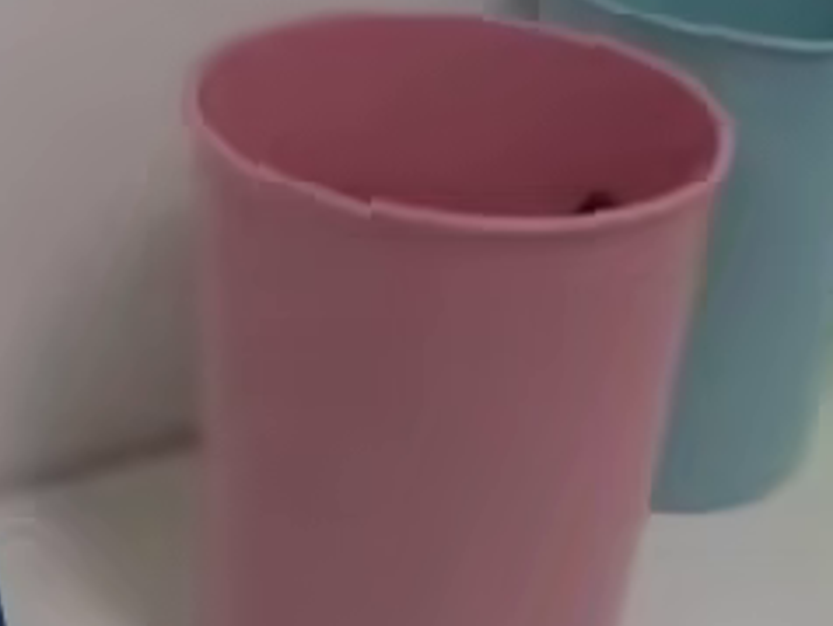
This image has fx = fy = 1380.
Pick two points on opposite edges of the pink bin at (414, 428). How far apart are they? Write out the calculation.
True size ≈ 14.1 cm
Edges: (204, 414), (663, 414)
Size in the image = 663 - 204 = 459 px
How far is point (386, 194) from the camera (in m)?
0.505
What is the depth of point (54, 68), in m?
0.508
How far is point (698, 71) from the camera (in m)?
0.512
